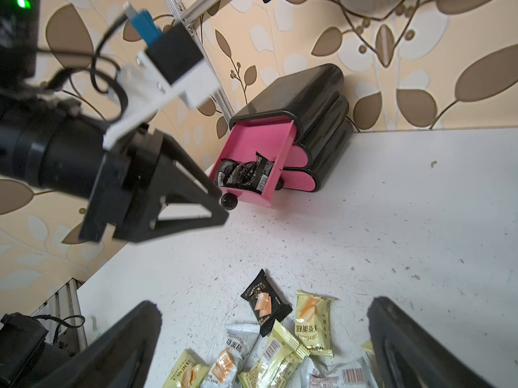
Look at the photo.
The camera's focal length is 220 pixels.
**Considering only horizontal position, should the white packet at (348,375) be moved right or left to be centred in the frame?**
left

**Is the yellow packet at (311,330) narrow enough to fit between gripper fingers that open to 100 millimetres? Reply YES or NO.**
YES

